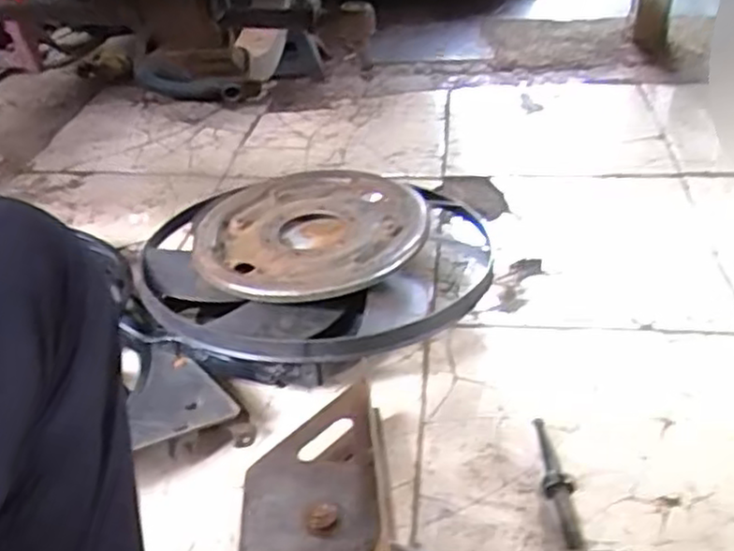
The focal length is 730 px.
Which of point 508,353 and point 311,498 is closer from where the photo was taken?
point 311,498

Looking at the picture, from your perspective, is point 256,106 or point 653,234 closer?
point 653,234

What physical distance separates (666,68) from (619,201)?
422 mm

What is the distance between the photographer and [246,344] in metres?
0.788

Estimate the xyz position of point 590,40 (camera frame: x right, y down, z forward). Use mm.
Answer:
(453, -476, 1474)

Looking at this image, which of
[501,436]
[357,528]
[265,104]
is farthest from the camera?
[265,104]

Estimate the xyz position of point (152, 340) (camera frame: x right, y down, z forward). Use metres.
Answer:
(-0.254, 0.077, 0.857)

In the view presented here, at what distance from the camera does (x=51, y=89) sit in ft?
5.272

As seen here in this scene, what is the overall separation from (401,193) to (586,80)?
2.081 feet

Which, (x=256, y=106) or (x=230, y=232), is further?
(x=256, y=106)

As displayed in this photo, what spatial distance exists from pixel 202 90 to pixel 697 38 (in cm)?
97.9

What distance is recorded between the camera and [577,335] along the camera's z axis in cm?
89.2

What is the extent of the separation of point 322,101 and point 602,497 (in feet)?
3.438

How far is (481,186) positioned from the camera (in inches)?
46.08

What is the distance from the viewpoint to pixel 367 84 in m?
1.534

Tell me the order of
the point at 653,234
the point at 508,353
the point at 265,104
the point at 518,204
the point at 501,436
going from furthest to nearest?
1. the point at 265,104
2. the point at 518,204
3. the point at 653,234
4. the point at 508,353
5. the point at 501,436

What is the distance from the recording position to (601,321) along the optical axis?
90.5 cm

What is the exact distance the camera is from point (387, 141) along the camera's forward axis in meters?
1.331

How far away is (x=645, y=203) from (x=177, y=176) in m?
0.786

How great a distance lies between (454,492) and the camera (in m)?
0.735

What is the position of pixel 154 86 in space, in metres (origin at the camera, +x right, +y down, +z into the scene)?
(-0.445, -0.395, 1.523)

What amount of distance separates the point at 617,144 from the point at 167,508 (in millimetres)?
878

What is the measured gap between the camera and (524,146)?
1.235 m
